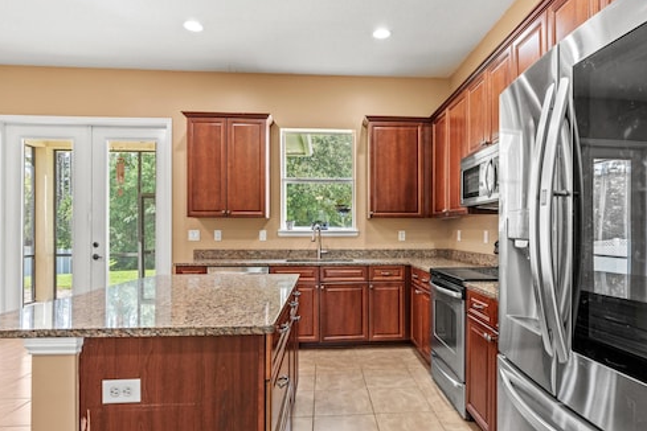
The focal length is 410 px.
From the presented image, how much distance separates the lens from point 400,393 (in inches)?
119

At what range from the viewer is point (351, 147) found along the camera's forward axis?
4856mm

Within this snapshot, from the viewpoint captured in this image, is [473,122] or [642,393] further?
[473,122]

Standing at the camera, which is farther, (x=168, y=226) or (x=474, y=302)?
(x=168, y=226)

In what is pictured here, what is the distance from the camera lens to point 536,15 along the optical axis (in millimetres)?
2297

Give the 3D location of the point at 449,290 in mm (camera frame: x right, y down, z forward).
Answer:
(890, 528, 2797)

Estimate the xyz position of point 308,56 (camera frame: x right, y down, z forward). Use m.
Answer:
(-0.14, -1.67, 4.36)

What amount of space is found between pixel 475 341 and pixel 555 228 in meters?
1.54

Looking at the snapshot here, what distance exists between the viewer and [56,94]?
190 inches

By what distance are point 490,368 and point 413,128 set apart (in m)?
2.96

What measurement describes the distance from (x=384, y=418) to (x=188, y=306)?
1.63 m

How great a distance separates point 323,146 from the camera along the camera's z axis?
488cm

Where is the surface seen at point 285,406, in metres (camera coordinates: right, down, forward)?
(-0.18, 0.93, 1.96)

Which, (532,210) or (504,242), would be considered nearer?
(532,210)

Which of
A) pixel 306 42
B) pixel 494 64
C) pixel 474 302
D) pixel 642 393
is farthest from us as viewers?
pixel 306 42

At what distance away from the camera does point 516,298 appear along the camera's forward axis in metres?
1.34

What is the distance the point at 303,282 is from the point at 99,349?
2.84 metres

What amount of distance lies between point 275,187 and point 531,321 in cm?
381

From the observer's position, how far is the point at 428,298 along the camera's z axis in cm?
353

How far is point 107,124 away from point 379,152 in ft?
10.1

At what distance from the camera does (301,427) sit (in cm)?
252

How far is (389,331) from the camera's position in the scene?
4170mm

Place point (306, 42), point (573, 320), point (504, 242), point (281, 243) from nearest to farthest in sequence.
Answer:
point (573, 320) < point (504, 242) < point (306, 42) < point (281, 243)
